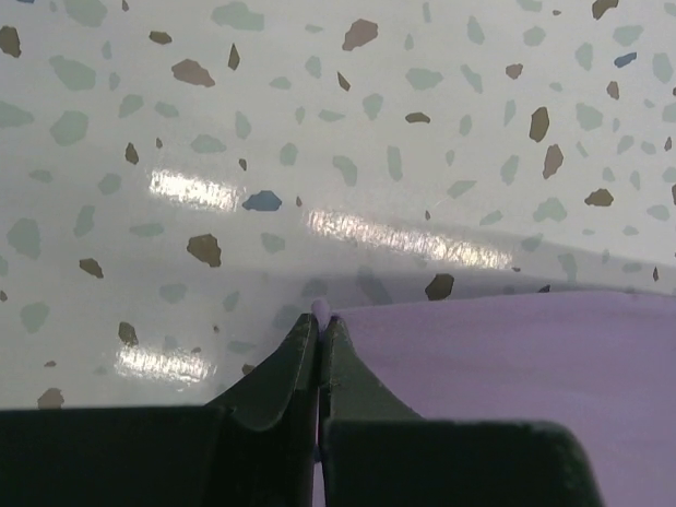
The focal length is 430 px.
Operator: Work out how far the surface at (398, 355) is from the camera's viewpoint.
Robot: It's 20.2 cm away.
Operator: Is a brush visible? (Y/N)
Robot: N.
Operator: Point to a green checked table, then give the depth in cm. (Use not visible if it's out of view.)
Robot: not visible
